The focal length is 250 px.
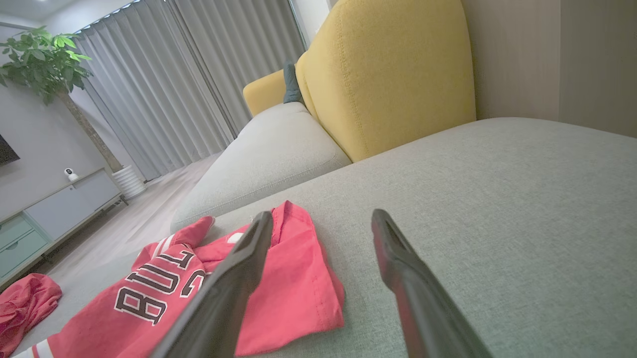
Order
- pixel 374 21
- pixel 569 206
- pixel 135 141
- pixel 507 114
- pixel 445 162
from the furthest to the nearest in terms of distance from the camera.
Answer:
pixel 135 141 → pixel 507 114 → pixel 374 21 → pixel 445 162 → pixel 569 206

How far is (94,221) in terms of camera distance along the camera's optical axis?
2740 mm

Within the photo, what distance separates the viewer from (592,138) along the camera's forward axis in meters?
0.287

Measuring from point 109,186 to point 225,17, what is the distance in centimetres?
251.2

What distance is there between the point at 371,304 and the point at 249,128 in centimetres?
187.7

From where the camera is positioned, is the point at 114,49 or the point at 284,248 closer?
the point at 284,248

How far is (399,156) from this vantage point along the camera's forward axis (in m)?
0.427

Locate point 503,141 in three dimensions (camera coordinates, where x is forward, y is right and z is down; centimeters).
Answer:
(34.7, 26.7, -8.3)

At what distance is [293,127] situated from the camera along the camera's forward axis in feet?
3.790

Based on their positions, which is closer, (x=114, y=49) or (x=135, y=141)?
(x=114, y=49)

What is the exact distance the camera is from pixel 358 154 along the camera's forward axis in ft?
2.135

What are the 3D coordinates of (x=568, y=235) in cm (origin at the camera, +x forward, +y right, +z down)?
(18.7, 19.9, 2.9)

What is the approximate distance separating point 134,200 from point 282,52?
270.6 cm

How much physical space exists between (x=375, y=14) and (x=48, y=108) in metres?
3.848

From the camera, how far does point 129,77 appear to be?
3256 mm

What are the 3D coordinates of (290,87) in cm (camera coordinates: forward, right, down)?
(229.0, -26.7, -104.9)

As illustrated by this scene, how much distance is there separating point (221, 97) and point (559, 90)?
3780 mm

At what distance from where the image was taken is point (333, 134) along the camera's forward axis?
93.8 cm

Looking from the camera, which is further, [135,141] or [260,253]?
[135,141]

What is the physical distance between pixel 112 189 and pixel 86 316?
10.504 ft

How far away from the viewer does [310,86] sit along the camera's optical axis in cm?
133.1

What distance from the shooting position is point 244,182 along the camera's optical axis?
0.701m

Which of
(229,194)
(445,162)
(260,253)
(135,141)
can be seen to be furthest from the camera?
(135,141)
